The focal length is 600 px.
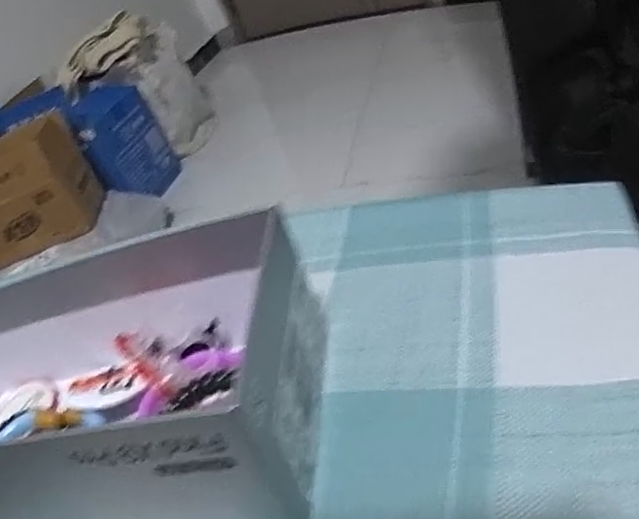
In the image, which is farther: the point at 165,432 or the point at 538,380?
the point at 538,380

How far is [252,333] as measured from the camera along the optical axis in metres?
0.16

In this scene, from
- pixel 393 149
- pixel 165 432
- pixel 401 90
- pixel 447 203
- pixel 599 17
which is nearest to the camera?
pixel 165 432

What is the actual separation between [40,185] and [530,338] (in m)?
1.04

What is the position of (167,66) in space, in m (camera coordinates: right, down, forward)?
(-0.368, -0.530, 1.505)

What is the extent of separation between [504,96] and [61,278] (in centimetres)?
136.7

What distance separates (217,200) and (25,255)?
437 mm

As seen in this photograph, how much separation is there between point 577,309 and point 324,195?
1020 millimetres

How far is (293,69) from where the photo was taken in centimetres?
196.8

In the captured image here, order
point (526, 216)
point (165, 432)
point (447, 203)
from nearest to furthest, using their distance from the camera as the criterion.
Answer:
point (165, 432) → point (526, 216) → point (447, 203)

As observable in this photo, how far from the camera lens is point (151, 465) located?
5.90 inches

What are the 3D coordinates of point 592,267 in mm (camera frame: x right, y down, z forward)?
(113, -4, 233)

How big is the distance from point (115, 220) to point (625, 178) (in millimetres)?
991

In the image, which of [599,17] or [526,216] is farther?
[599,17]

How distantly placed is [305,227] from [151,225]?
0.95 m

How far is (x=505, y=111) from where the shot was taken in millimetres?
1338

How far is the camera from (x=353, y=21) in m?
2.29

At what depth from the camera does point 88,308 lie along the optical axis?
0.24m

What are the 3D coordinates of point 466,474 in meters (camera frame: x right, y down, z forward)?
(0.047, 0.063, 0.173)

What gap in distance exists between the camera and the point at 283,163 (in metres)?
1.40

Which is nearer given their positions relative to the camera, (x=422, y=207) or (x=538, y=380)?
(x=538, y=380)

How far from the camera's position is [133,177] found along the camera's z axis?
1.33 m

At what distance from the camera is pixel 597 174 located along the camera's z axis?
1.341ft
